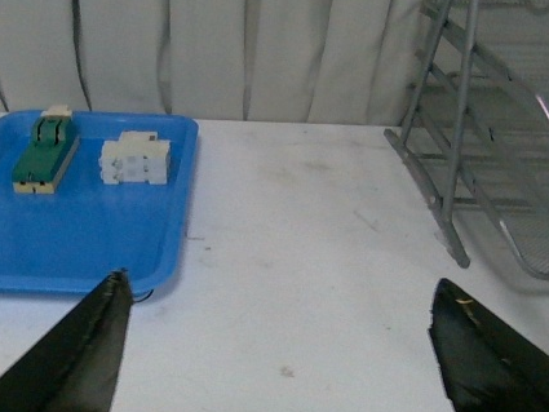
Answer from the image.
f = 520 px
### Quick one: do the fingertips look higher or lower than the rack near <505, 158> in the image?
In the image, the fingertips appear lower than the rack near <505, 158>.

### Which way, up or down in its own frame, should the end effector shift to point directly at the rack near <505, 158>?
Go down.

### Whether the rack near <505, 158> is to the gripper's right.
Yes

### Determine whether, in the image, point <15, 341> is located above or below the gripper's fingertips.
In the image, point <15, 341> is below the gripper's fingertips.

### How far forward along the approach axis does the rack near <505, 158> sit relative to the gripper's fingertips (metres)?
Still 0.311 m.

